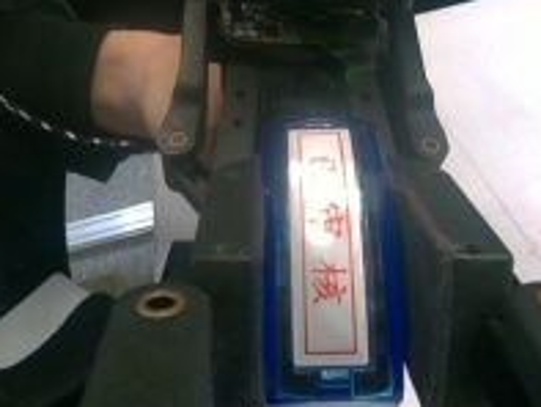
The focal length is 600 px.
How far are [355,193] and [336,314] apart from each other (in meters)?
0.02

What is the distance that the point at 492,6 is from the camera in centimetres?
49.9

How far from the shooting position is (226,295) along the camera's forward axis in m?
0.08

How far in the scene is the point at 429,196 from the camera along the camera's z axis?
88mm

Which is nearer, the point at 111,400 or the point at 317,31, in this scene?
the point at 111,400

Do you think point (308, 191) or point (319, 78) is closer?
point (308, 191)

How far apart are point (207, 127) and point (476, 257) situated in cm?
11.4

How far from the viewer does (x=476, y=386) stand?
0.08 metres

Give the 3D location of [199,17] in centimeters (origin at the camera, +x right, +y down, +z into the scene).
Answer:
(-2.2, -5.6, 17.9)

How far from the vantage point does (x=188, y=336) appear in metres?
0.07

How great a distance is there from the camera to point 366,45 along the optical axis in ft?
0.58

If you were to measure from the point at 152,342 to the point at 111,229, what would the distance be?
1465mm

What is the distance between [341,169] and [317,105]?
0.298 feet

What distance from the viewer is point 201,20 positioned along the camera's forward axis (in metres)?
0.18

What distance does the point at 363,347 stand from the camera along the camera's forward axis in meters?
0.08

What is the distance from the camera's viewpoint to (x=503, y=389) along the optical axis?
7.2 cm

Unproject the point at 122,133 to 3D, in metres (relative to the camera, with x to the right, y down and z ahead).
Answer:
(-0.073, -0.035, 0.292)

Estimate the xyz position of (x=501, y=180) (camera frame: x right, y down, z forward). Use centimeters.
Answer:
(13.5, -1.4, 34.8)

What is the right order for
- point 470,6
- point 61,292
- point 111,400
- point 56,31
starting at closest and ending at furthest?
1. point 111,400
2. point 56,31
3. point 61,292
4. point 470,6

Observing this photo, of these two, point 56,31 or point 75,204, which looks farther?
point 75,204

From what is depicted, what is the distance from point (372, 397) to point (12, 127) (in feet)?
0.88

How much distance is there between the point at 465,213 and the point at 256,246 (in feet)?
0.10

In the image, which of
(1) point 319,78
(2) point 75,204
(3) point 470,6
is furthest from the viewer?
(2) point 75,204
